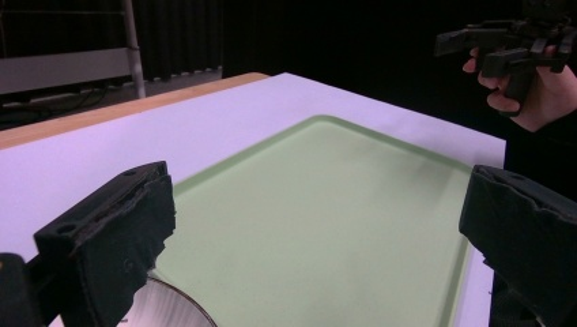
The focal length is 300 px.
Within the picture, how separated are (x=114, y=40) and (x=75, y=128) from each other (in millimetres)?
1610

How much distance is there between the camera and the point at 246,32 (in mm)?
1384

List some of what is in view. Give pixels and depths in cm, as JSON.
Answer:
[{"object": "tray", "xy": [327, 225], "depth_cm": 29.8}]

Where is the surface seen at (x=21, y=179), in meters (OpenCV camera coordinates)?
(-0.278, 0.016, 0.304)

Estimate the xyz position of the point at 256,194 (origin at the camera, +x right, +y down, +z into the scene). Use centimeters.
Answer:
(-3.5, 3.3, 32.5)

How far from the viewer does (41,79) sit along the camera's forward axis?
1434 millimetres

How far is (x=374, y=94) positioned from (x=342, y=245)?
0.69 metres

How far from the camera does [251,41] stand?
1.37 m

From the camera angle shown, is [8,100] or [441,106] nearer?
[441,106]

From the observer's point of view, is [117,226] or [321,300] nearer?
[117,226]

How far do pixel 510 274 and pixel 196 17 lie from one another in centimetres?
273.8

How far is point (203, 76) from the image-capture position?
102.21 inches

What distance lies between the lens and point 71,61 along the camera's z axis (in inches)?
59.07

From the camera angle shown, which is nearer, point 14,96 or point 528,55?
point 528,55

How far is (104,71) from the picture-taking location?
5.401 ft

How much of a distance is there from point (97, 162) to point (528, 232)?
1.284 ft

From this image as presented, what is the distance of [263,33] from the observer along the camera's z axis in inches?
50.16

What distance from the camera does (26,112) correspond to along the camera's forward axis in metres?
1.75
